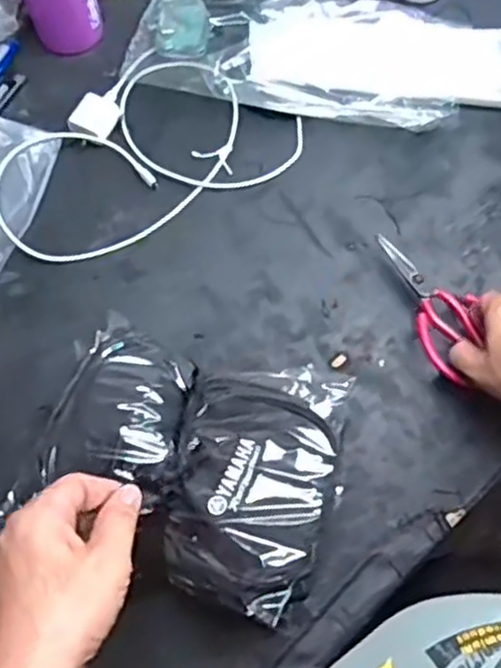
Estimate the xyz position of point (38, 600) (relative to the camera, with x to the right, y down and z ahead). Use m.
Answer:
(-0.108, 0.135, 0.377)

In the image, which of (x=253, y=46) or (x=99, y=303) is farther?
(x=253, y=46)

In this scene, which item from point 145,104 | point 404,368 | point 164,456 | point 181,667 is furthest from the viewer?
point 145,104

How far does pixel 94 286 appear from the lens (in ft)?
2.40

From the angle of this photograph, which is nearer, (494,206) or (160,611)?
(160,611)

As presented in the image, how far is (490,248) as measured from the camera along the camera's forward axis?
0.75 meters

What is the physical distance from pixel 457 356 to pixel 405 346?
3.07 inches

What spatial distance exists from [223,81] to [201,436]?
42.8 centimetres

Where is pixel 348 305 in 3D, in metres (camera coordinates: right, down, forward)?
(0.102, -0.030, 0.732)

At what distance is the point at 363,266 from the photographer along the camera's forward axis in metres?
0.75

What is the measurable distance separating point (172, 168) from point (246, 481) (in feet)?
1.24

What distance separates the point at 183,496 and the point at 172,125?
433 millimetres

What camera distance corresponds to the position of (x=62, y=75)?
2.710ft

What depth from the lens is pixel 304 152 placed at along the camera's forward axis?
2.568ft

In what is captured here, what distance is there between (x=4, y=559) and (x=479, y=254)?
0.56m

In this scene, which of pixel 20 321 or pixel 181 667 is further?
pixel 20 321

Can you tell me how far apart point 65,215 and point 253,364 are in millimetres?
257

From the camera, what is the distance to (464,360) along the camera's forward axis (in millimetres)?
645

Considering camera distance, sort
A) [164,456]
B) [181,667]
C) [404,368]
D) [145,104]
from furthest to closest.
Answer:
[145,104] → [404,368] → [181,667] → [164,456]

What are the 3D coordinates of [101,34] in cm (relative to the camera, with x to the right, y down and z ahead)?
(-17.9, -35.9, 82.8)

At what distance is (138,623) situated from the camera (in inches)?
25.20

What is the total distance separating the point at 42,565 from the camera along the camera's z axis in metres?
0.39

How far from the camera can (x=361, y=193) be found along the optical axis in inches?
30.36
